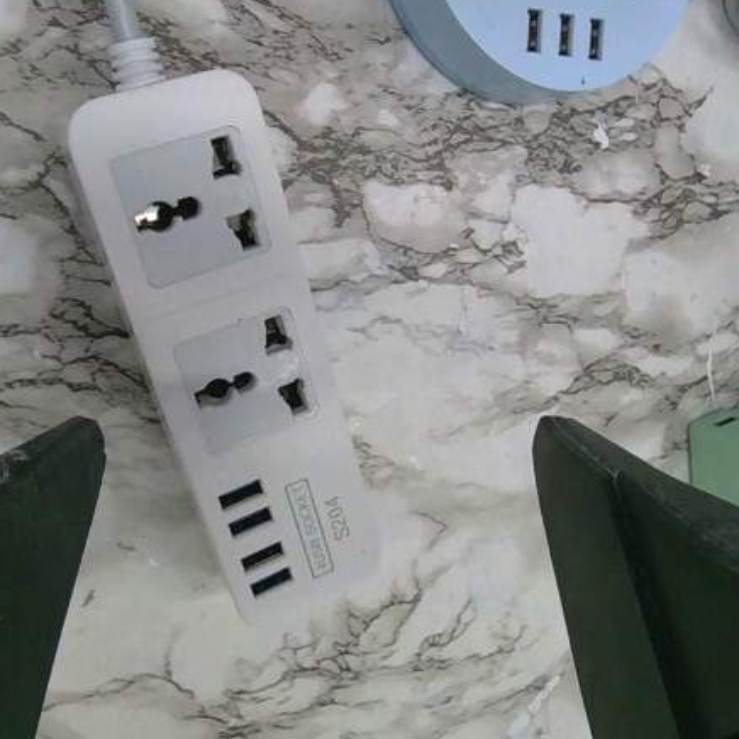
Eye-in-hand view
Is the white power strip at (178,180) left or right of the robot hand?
left

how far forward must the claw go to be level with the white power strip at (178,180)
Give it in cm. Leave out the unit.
6.8

